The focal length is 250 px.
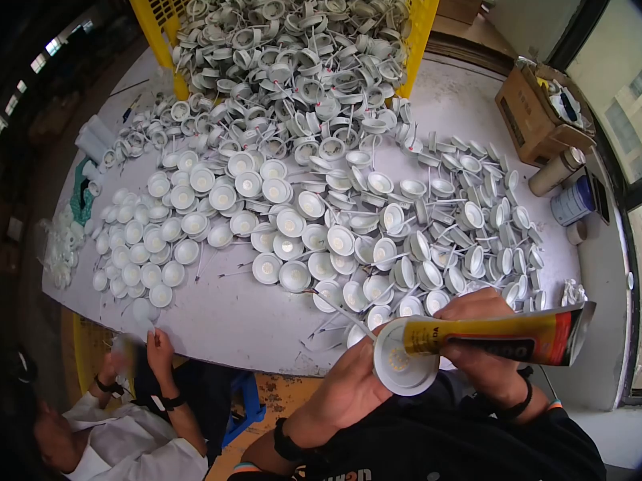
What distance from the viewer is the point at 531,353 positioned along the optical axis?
0.319 ft

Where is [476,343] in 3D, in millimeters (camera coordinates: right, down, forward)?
(99, 68, 125)

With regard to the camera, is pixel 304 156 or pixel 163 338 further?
pixel 304 156

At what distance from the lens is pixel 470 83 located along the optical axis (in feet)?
2.569

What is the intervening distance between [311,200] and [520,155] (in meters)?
0.791

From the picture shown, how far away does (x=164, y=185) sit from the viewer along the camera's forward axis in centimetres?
62.0

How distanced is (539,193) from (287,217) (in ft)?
2.818

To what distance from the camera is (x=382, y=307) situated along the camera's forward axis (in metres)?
0.521

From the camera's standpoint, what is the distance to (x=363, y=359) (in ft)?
0.611

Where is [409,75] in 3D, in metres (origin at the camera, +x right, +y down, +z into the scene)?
(0.259, -0.499, 0.583)

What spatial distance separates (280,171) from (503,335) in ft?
2.053

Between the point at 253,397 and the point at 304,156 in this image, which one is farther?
the point at 253,397

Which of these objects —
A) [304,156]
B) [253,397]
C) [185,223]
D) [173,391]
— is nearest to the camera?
[173,391]

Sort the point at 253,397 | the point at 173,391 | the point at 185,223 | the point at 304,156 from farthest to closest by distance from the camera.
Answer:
the point at 253,397 → the point at 304,156 → the point at 185,223 → the point at 173,391

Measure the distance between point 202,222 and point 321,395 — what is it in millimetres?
529

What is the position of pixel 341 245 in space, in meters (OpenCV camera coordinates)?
(0.046, 0.010, 0.553)

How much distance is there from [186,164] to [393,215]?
25.01 inches

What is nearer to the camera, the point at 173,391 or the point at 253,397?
the point at 173,391

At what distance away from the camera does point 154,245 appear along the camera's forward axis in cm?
56.9

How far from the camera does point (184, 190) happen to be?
610mm

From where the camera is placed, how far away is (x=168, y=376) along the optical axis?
1.367 ft

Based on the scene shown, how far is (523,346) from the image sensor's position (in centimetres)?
10.0

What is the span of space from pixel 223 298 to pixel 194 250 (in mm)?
147
